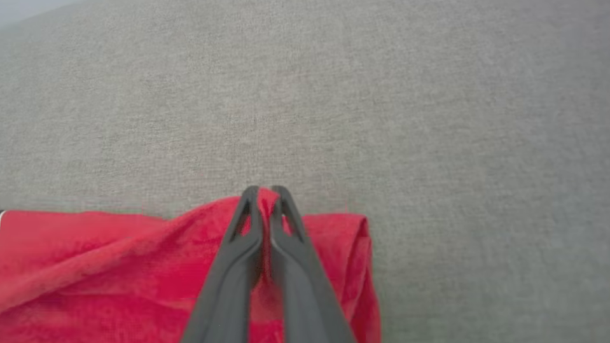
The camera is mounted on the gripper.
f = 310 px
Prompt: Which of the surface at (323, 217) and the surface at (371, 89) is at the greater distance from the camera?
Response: surface at (371, 89)

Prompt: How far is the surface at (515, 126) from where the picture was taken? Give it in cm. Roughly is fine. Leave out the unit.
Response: 18

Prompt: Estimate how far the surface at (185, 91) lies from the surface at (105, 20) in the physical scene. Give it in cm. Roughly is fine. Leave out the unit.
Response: 17

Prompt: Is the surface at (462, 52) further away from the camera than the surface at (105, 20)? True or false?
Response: False

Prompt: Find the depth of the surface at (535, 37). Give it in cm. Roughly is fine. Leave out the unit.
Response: 21

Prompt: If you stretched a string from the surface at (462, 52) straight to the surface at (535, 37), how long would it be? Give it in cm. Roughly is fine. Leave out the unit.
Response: 5

